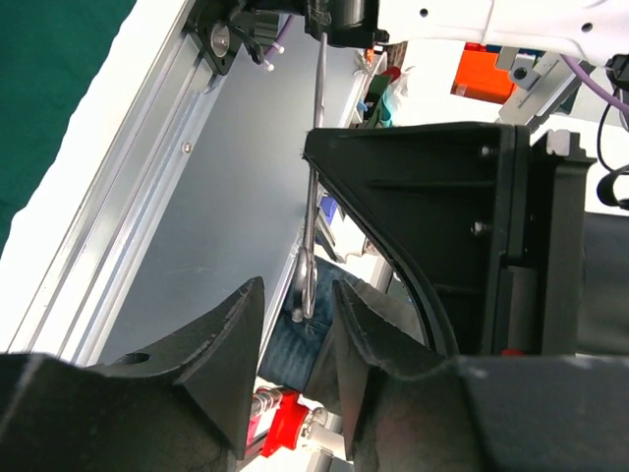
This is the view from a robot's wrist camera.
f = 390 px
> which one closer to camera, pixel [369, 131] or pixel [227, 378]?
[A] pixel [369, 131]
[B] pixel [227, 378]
[B]
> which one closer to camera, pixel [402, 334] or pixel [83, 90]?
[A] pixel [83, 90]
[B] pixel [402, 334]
[B]
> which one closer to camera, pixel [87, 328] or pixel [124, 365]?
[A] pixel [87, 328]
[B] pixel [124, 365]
[B]
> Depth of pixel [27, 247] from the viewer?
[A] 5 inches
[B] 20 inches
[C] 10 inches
[C]
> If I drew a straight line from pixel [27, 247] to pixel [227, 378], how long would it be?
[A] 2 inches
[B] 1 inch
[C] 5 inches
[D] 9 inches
[D]
